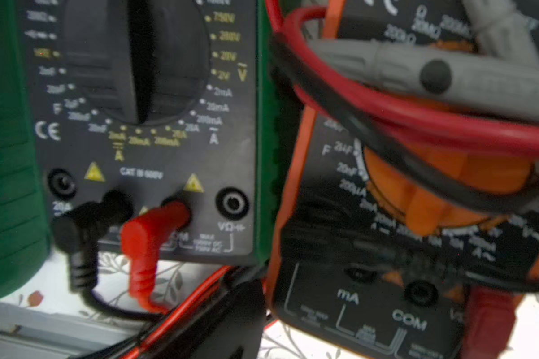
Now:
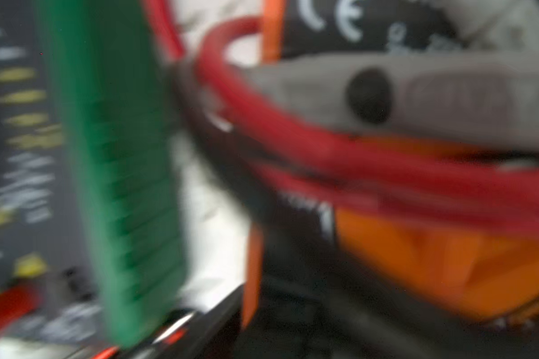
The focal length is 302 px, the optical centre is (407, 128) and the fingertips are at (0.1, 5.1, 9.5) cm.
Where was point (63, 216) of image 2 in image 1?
[227, 143]
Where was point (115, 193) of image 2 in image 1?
[276, 127]
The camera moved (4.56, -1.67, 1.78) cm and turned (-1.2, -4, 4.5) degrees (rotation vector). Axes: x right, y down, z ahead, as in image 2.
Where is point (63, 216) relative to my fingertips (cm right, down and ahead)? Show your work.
Match in image 1: (227, 143)
Lens distortion: small
With the camera's turn undone = (227, 143) rotated by (1.2, 4, -4.5) degrees = (256, 149)
Shift in x = 256 − 63 = 193 px
Pixels from centre = 256 − 407 = -151 px
Depth = (focal length × move right − pixels from centre × move ahead) ÷ shift = (302 × 4.56 − (-151) × 1.78) ÷ 193 = (1377.12 − (-268.78)) ÷ 193 = 1645.9 ÷ 193 = 8.5 cm
Right of the camera ≈ -9.7 cm
Down from the camera ≈ 2.3 cm
From the fingertips = (right, down, depth) − fingertips = (-9.7, 2.3, 8.5) − (0.1, 5.1, 9.5) = (-9.8, -2.8, -1.0) cm
Is that point where the fingertips would close? no
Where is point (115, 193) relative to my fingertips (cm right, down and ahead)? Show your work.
Match in image 1: (276, 127)
Lens distortion: small
With the camera's turn undone = (276, 127) rotated by (1.2, 4, -4.5) degrees = (300, 130)
Shift in x = 300 − 115 = 185 px
Pixels from centre = 300 − 407 = -107 px
Depth = (focal length × move right − pixels from centre × move ahead) ÷ shift = (302 × 4.56 − (-107) × 1.78) ÷ 185 = (1377.12 − (-190.46)) ÷ 185 = 1567.58 ÷ 185 = 8.5 cm
Right of the camera = (x − centre x) × depth ÷ focal length = (115 − 407) × 8.5 ÷ 302 = -8.2 cm
Down from the camera = (y − centre y) × depth ÷ focal length = (193 − 128) × 8.5 ÷ 302 = 1.8 cm
From the fingertips = (right, down, depth) − fingertips = (-8.2, 1.8, 8.5) − (0.1, 5.1, 9.5) = (-8.3, -3.3, -1.0) cm
Is that point where the fingertips would close? no
